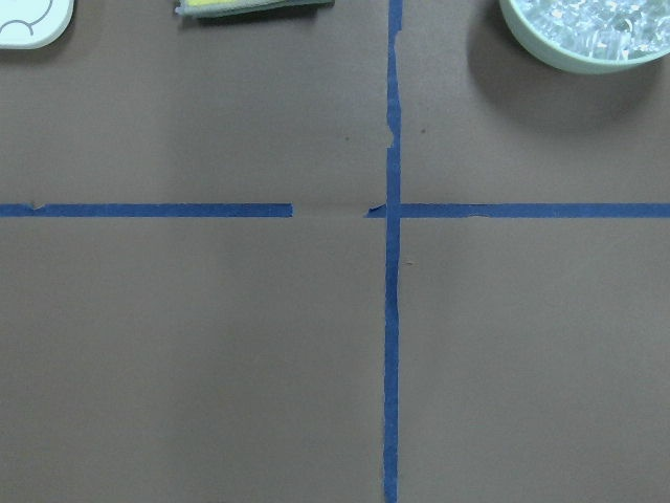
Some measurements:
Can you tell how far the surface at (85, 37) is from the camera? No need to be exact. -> The camera is 37 centimetres from the surface at (85, 37).
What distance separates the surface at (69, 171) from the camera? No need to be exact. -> Looks like 36 centimetres.
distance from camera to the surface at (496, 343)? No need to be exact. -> 33 centimetres or so.
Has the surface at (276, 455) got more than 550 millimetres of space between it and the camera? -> no
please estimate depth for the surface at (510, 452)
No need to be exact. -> Roughly 33 centimetres.
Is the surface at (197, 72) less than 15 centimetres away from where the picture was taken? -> no
